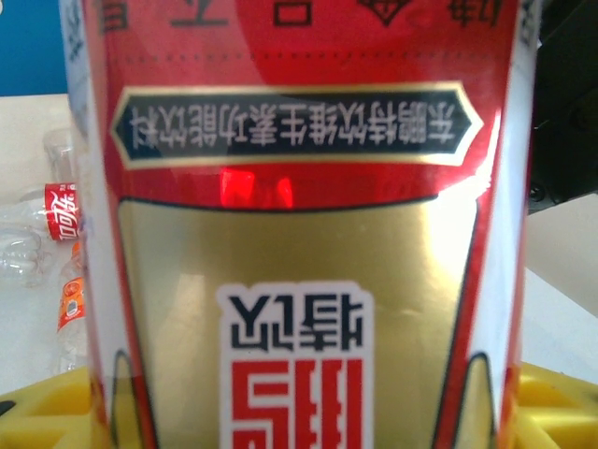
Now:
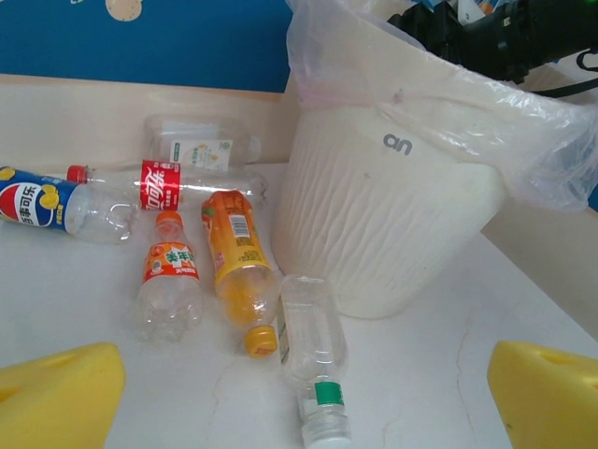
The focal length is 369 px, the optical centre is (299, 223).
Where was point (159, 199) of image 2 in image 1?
[73, 226]
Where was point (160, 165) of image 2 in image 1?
[67, 187]
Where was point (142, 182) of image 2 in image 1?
[48, 211]
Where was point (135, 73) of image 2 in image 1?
[17, 83]
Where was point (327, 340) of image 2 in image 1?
hidden
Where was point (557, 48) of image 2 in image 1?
moved
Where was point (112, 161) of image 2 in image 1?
[13, 190]
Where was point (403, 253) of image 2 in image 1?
hidden
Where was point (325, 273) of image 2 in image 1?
hidden
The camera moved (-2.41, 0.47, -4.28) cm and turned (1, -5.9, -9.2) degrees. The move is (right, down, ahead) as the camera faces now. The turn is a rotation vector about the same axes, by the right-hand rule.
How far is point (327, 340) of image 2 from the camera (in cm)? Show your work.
In image 1: hidden, so can't triangulate
Depth by eye ≈ 35.6 cm
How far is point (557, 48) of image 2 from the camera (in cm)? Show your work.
In image 1: it moved, so can't triangulate
Depth by eye ≈ 27.6 cm
